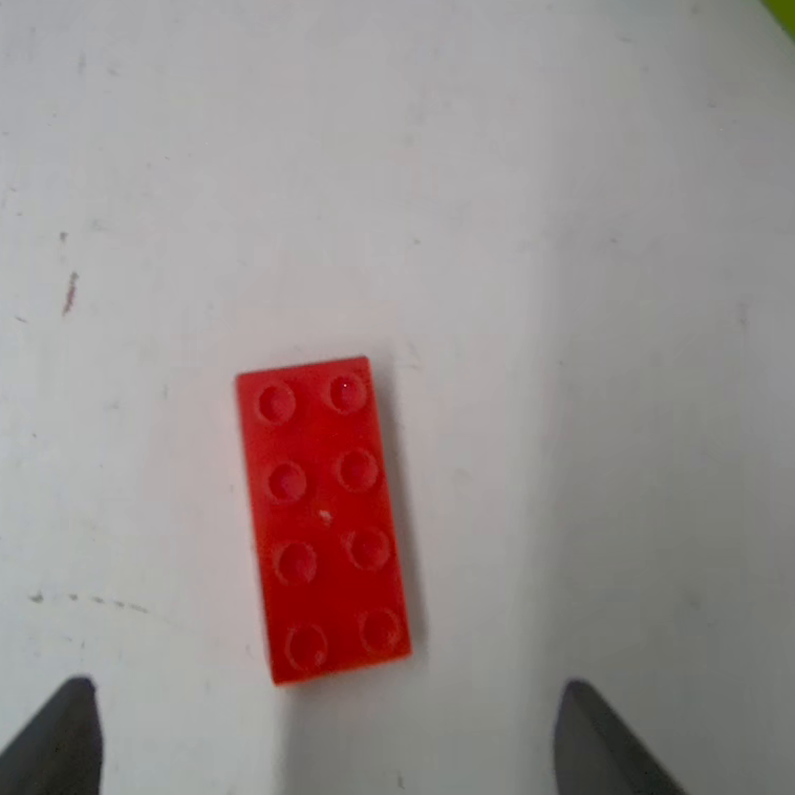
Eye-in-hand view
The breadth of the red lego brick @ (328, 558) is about 3.1 centimetres.
